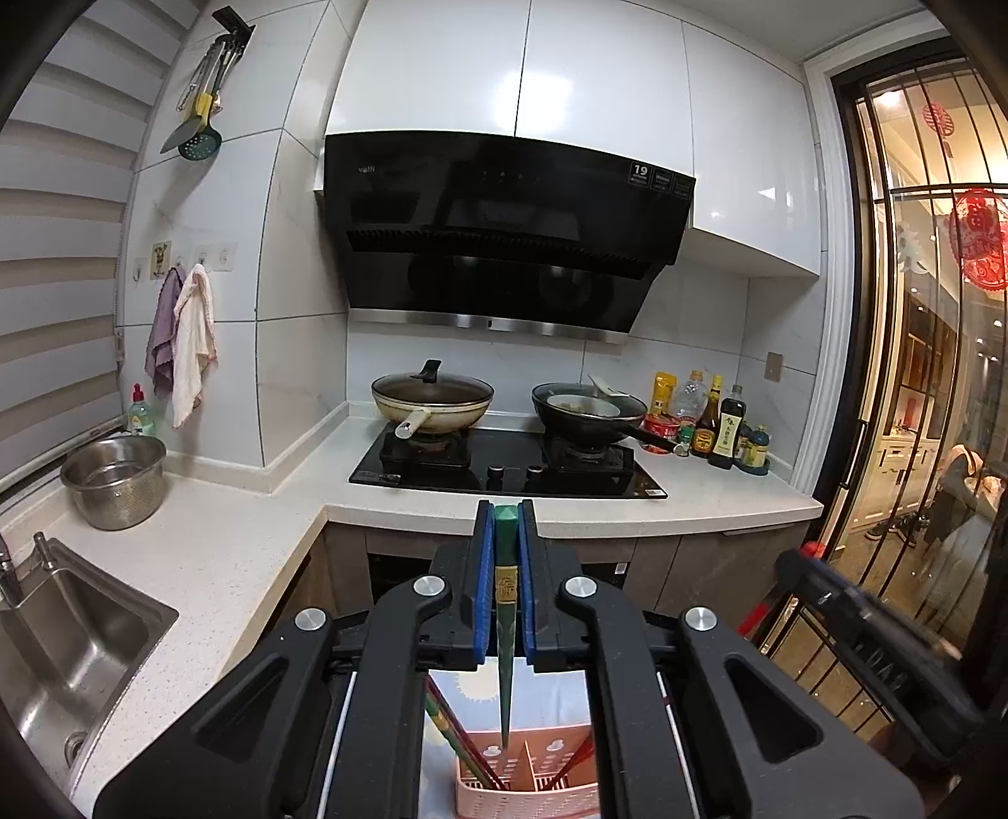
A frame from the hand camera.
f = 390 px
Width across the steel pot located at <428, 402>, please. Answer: 6.8 inches
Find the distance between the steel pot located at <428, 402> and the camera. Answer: 35.8 inches
